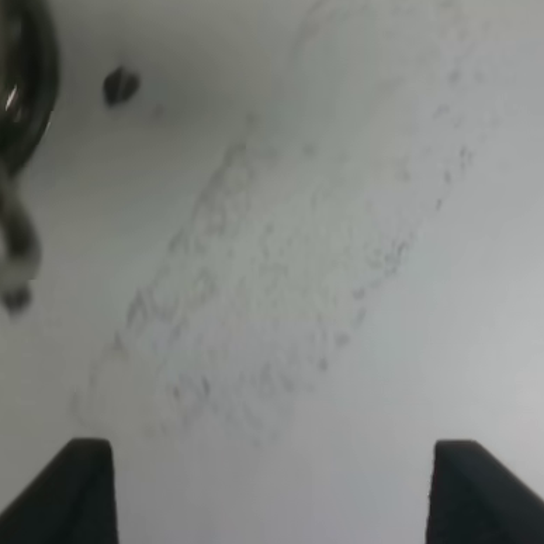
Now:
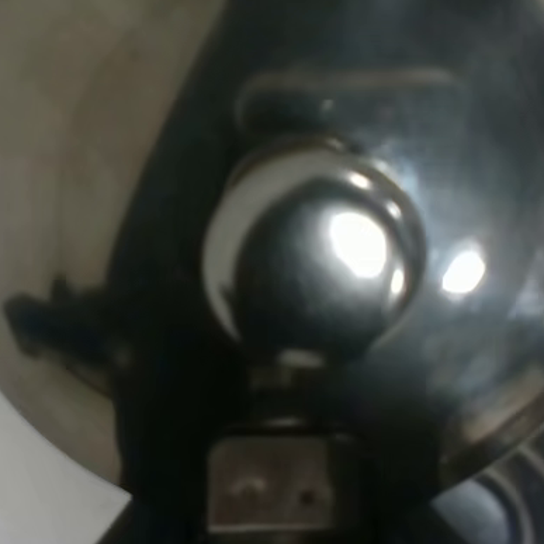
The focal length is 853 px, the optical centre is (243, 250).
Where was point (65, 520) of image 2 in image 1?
out of view
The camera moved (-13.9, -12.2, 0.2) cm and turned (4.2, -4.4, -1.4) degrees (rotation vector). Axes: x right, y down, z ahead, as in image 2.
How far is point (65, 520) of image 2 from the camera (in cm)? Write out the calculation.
In image 1: out of view, so can't triangulate
Depth ≈ 27.3 cm
